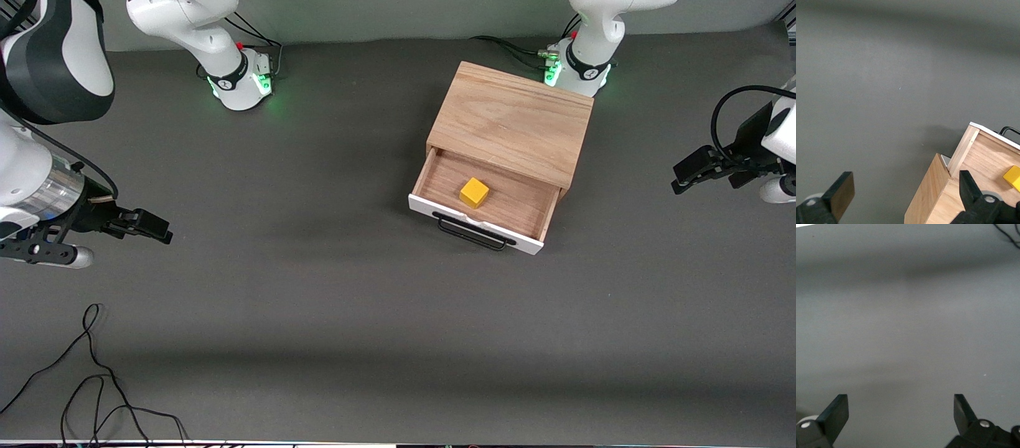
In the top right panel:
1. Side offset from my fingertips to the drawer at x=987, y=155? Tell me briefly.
Approximately 0.20 metres to the right.
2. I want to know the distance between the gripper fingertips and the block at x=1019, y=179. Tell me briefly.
0.43 metres away.
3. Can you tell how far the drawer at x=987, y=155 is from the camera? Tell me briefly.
Roughly 0.51 metres.
